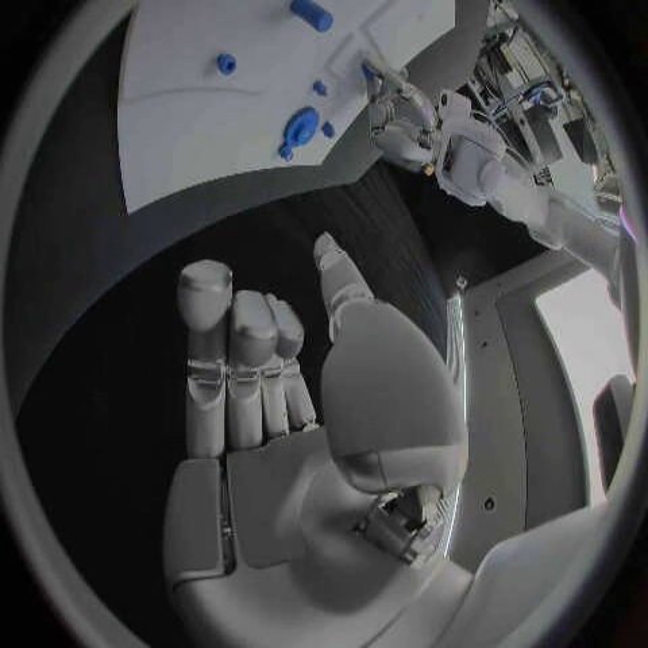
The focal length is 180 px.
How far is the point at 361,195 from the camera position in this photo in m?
1.439

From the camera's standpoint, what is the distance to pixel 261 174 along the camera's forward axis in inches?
10.45

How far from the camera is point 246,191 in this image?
273 millimetres

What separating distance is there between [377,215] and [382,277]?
547mm

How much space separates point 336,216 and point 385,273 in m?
0.592

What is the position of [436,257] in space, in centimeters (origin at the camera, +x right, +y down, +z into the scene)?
(203.0, -91.4, 266.5)

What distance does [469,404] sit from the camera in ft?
5.625

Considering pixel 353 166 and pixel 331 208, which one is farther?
pixel 331 208

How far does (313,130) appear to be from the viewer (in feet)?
0.710

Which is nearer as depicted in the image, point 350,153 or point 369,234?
point 350,153

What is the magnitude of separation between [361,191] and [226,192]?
1.543m

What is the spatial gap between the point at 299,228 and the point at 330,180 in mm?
426

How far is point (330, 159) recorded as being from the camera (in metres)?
0.391

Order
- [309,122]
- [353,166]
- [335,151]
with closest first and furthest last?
1. [309,122]
2. [335,151]
3. [353,166]

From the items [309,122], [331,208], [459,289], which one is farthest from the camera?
[459,289]

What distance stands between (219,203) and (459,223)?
3.359 meters

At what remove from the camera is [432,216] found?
241.9 centimetres

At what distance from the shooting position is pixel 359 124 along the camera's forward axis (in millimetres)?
311

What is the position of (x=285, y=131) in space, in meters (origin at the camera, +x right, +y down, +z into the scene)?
(-0.048, -0.221, 0.204)

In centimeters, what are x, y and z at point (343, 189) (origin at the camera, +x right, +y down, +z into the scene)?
(19.2, -82.8, 125.6)

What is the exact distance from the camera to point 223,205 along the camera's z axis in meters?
0.257

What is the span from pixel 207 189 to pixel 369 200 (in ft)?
5.458

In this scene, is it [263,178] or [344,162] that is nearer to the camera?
[263,178]
